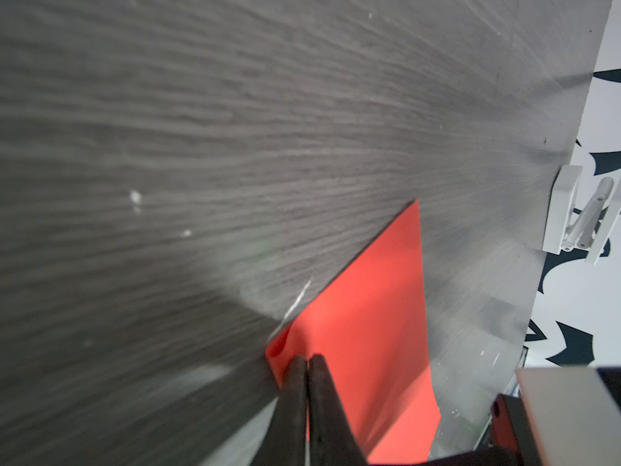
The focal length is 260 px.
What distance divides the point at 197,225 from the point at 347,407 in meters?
0.109

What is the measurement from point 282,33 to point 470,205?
17.4cm

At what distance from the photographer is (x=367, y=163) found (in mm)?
99

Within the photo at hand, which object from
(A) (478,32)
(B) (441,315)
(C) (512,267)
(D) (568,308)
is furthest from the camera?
(D) (568,308)

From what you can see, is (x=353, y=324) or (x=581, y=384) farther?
(x=353, y=324)

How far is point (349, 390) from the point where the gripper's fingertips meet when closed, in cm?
4.0

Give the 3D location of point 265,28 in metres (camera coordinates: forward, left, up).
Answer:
(0.062, 0.011, 0.047)

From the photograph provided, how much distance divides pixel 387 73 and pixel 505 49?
13.4 cm

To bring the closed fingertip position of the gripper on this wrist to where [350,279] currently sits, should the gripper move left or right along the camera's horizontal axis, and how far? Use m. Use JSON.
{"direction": "right", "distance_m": 0.020}

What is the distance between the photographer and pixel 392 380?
15.4 cm

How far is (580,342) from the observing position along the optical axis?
59.9cm

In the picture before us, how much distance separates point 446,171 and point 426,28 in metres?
0.068

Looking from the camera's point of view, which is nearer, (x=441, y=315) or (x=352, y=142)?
(x=352, y=142)

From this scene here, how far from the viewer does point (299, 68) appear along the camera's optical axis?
0.071m

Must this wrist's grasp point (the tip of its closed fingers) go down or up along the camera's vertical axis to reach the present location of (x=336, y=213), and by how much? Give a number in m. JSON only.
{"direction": "up", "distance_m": 0.054}

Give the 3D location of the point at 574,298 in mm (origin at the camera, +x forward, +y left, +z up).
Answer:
(596, -585, -135)

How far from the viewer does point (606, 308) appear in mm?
562

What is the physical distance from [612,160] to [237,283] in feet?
2.516

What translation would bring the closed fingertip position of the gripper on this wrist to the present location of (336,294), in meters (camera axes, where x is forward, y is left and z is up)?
(0.009, -0.013, 0.025)

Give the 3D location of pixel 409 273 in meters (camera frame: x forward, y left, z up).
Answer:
(0.143, -0.053, -0.020)

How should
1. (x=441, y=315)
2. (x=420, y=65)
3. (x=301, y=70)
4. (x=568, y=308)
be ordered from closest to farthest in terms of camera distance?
(x=301, y=70) → (x=420, y=65) → (x=441, y=315) → (x=568, y=308)

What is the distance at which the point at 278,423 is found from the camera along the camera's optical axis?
0.213 feet

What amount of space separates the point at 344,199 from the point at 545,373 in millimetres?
84

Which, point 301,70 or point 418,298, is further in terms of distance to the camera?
point 418,298

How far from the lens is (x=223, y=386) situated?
0.079 metres

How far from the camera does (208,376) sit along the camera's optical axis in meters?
0.075

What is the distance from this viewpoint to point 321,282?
9.8 cm
